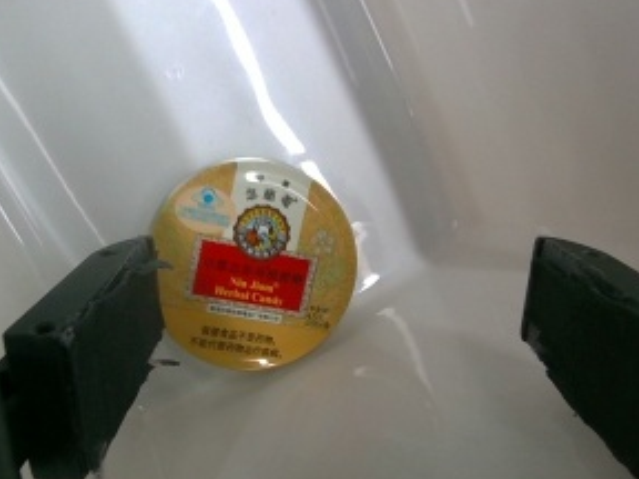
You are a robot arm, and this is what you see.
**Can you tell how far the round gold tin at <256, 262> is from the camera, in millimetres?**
It's 162mm away.

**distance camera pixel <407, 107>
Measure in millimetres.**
192mm, roughly.

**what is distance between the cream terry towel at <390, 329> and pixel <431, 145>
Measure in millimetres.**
I can't answer that: there isn't a cream terry towel in the photo.

